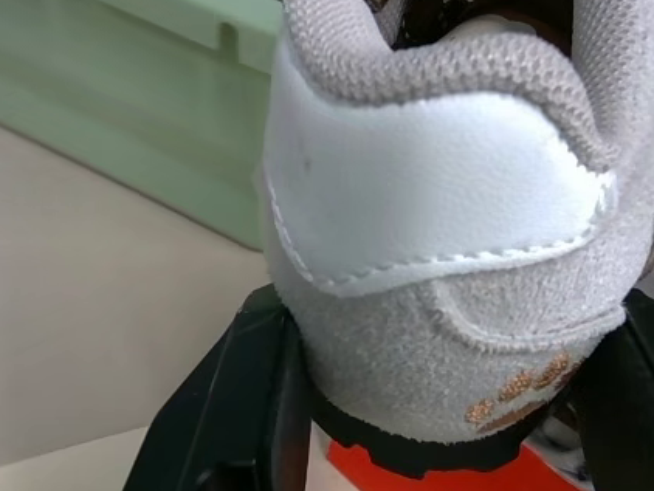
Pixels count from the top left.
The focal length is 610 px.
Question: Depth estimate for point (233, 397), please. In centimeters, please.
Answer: Approx. 6.6cm

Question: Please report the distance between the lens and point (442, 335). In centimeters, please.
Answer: Approx. 6.4cm

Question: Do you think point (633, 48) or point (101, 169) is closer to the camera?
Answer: Point (633, 48)

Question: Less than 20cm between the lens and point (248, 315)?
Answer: Yes

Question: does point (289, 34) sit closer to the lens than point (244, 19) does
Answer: Yes

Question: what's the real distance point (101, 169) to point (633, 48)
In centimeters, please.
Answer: Approx. 35.5cm

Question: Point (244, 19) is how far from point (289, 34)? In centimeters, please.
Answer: Approx. 20.5cm

